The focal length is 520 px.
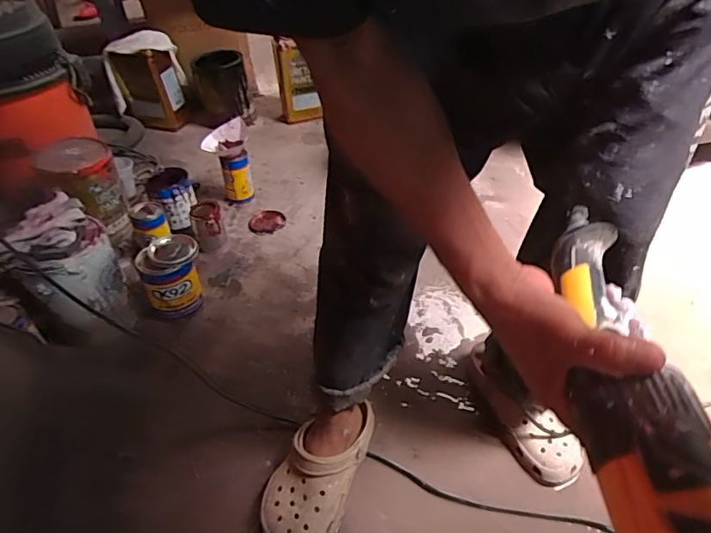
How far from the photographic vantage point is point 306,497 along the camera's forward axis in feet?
2.469

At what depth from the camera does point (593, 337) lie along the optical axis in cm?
32.1

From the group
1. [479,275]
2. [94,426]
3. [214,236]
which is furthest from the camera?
[214,236]

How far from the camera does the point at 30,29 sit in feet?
4.153

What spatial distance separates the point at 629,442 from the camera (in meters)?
0.294

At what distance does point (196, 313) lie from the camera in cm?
109.3

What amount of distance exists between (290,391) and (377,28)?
2.292 feet

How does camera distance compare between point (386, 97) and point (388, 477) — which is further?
point (388, 477)

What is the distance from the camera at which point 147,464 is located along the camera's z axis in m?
0.845

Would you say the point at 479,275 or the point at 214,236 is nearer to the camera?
the point at 479,275

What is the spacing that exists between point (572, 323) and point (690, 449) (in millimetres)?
96

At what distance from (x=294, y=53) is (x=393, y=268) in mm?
1225

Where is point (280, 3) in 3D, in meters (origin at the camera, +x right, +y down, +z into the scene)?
(-0.047, -0.165, 0.330)

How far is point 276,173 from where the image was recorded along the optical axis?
4.982 feet

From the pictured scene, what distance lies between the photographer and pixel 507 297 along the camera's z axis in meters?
0.362

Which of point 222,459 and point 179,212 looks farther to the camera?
point 179,212

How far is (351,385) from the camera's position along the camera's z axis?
2.440 feet

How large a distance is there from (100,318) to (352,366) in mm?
544

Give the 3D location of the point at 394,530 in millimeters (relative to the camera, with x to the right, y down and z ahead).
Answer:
(60, 396, 774)

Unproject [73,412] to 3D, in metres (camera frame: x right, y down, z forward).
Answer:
(-0.485, 0.252, 0.926)

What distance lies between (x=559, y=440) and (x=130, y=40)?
178.5cm

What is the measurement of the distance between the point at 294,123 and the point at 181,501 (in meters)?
1.217

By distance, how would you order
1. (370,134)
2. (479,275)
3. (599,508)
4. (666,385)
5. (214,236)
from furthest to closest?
(214,236), (599,508), (370,134), (479,275), (666,385)
